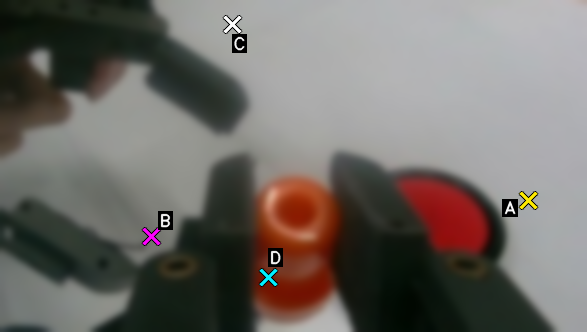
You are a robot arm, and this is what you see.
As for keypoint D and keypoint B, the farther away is keypoint B.
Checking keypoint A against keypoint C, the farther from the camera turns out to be keypoint C.
